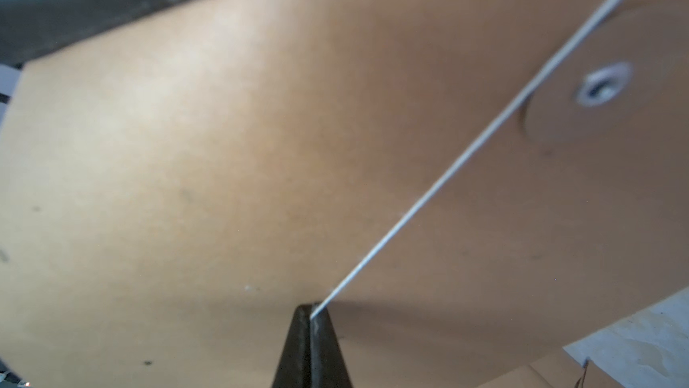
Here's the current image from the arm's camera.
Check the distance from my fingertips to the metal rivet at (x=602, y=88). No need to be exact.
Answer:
About 0.10 meters straight-line.
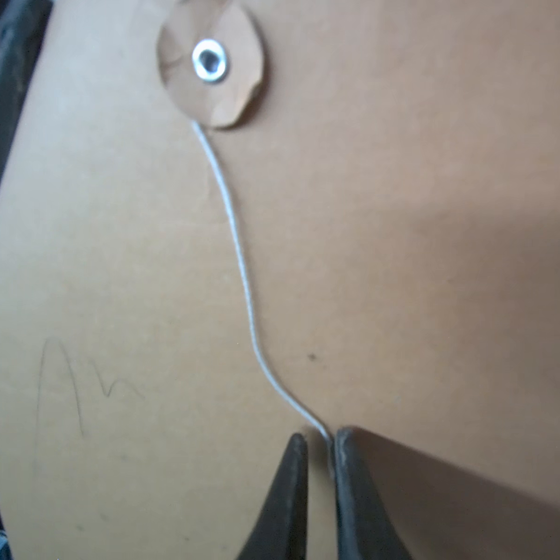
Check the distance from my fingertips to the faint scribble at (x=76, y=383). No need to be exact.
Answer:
About 0.10 meters straight-line.
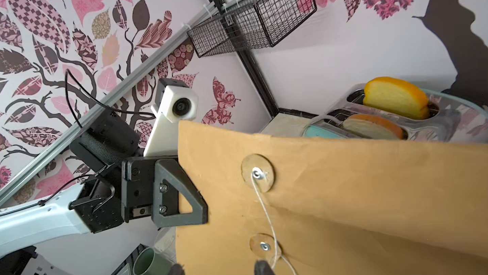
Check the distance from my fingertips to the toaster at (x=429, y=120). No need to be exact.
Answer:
About 0.41 meters straight-line.
